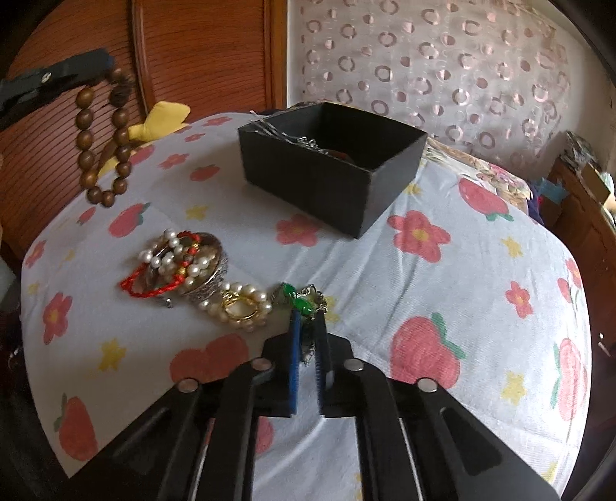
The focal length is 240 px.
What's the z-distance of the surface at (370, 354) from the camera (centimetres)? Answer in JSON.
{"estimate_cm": 11.8}
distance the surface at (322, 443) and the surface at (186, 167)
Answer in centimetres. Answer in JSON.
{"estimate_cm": 29.7}
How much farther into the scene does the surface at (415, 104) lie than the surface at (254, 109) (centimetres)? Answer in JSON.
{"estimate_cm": 38.3}
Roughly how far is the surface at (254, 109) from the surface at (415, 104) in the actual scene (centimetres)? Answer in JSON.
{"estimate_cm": 127.9}
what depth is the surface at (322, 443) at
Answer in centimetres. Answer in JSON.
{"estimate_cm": 8.8}
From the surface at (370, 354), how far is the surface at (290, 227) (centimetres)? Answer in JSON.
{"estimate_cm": 10.7}
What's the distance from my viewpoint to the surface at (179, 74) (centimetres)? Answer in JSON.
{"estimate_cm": 60.1}
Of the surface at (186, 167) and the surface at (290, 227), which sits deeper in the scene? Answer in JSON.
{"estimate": "surface at (186, 167)"}
